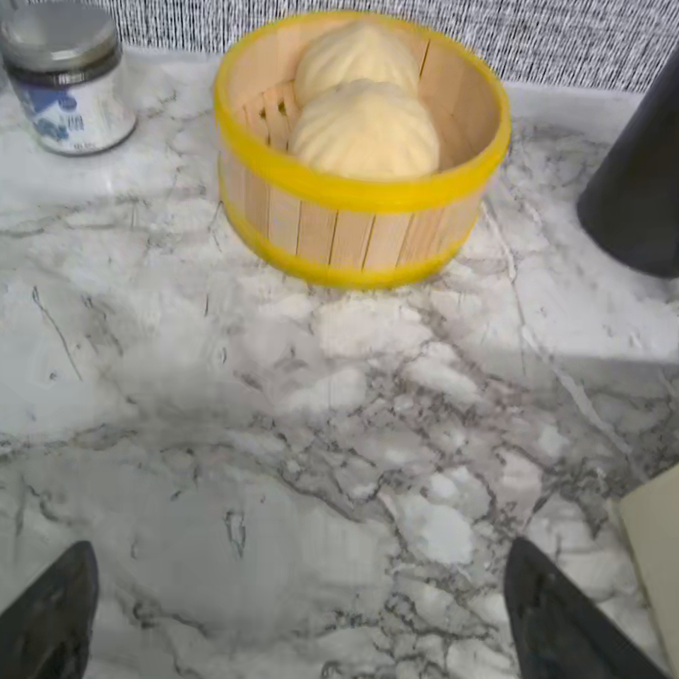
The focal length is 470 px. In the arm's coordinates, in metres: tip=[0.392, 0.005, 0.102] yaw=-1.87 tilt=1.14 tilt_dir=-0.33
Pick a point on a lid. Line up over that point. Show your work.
Lid: at (59, 33)
Going straight down, the gripper lands at: (271, 622)
Offset right in the picture ≈ -0.128 m
Offset up in the picture ≈ 0.253 m
Picture right, in the arm's axes = (cos(yaw), sin(yaw)) = (cos(-1.87), sin(-1.87)) = (-0.295, -0.956)
Picture up, in the arm's axes = (-sin(yaw), cos(yaw)) = (0.956, -0.295)
Move = offset right × picture right + offset up × picture up = -0.128 × (-0.295, -0.956) + 0.253 × (0.956, -0.295) = (0.280, 0.048) m
Target = tip + move = (0.392, 0.005) + (0.280, 0.048) = (0.672, 0.053) m
Distance to move = √(0.280² + 0.048²) = 0.284 m
Lined up before moving (within 0.02 m)? 0.284 ≥ 0.02, so no
